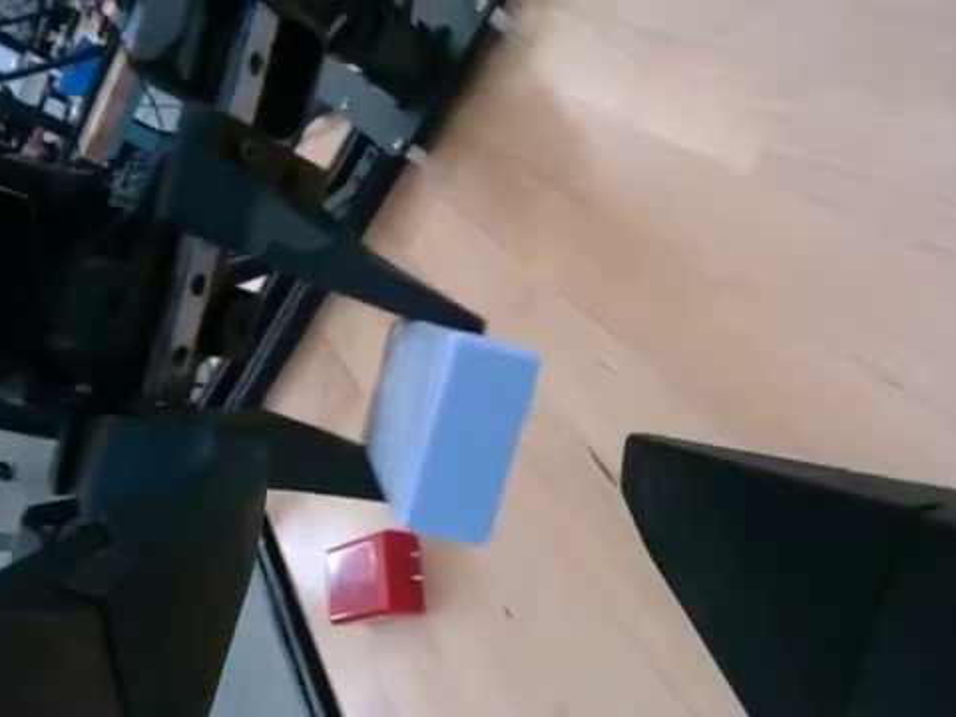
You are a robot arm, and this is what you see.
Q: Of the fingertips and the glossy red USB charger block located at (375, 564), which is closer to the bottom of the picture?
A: the glossy red USB charger block located at (375, 564)
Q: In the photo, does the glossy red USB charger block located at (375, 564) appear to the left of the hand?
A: yes
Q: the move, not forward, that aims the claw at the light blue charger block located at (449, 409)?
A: left 0 centimetres / up 1 centimetre
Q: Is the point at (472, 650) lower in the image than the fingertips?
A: yes
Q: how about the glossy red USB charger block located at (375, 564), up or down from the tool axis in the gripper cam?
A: down
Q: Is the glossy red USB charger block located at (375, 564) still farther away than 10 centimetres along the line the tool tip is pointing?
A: yes
